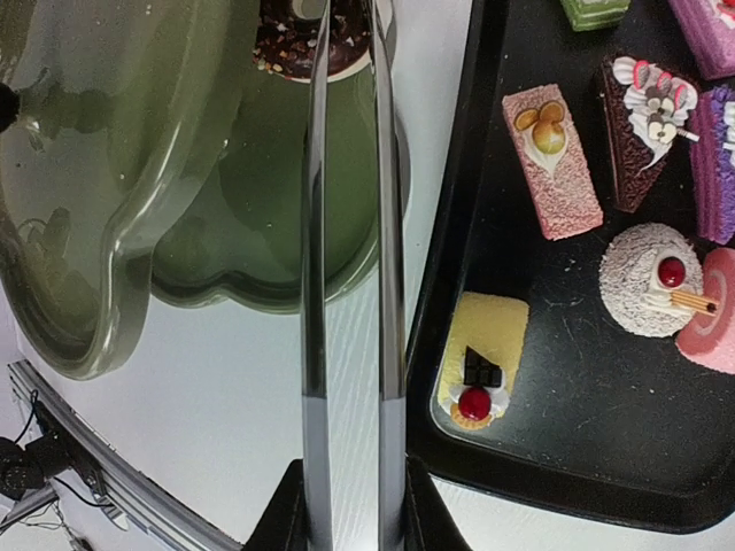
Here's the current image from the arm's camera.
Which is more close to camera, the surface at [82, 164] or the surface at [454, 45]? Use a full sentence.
Between the surface at [82, 164] and the surface at [454, 45], the one closer to the camera is the surface at [82, 164].

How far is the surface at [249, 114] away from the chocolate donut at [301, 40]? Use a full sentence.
Measured in 3D, the distance from the surface at [249, 114] to the chocolate donut at [301, 40] is 4.8 inches.

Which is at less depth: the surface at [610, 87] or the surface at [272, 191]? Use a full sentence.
Looking at the surface at [610, 87] and the surface at [272, 191], what sits nearer the lens is the surface at [610, 87].

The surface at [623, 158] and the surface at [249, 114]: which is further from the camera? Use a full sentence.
Given the surface at [623, 158] and the surface at [249, 114], the farther one from the lens is the surface at [249, 114].

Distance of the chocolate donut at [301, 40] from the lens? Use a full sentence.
The estimated depth of the chocolate donut at [301, 40] from the camera is 5.0 inches.

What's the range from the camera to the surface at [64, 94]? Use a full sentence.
Measured from the camera, the surface at [64, 94] is 4.7 inches away.

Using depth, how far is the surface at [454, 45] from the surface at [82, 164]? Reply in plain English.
Straight-line distance, the surface at [454, 45] to the surface at [82, 164]: 7.4 inches.

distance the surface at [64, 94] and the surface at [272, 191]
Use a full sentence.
The actual distance between the surface at [64, 94] and the surface at [272, 191] is close to 5.5 inches.

